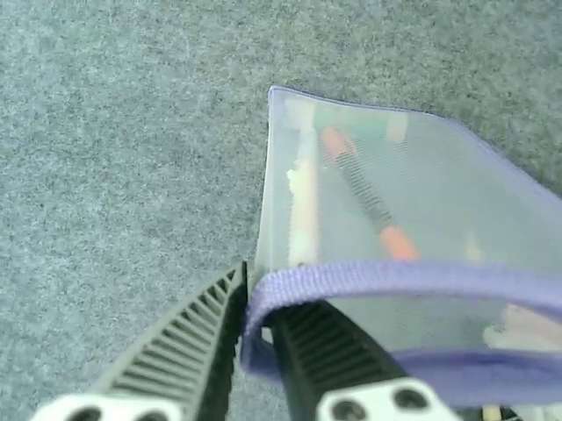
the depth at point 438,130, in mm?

275 mm

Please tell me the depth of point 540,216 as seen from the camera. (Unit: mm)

262 mm

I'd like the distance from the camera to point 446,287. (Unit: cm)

9.4 cm

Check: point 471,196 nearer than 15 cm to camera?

no

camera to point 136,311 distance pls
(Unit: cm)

27.6 cm

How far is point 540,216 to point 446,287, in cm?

21.5 cm

